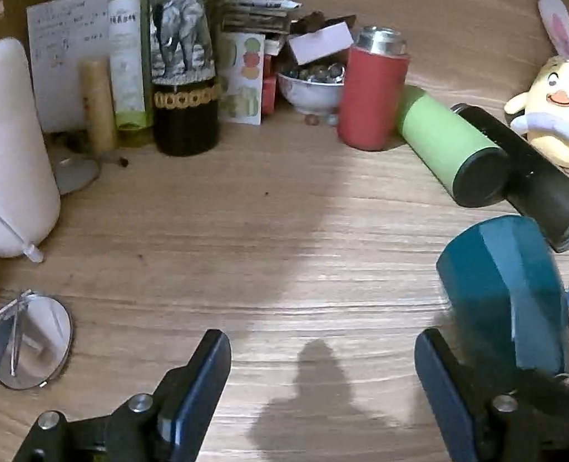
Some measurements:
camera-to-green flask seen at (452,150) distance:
26.9 centimetres
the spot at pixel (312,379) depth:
16.2 centimetres
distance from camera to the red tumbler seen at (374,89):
30.1 centimetres
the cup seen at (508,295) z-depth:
13.6 centimetres
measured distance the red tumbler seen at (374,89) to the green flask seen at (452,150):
9.5 centimetres
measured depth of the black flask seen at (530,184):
25.6 centimetres
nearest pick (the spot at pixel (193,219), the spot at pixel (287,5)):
the spot at pixel (193,219)
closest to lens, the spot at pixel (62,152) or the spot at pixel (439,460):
the spot at pixel (439,460)
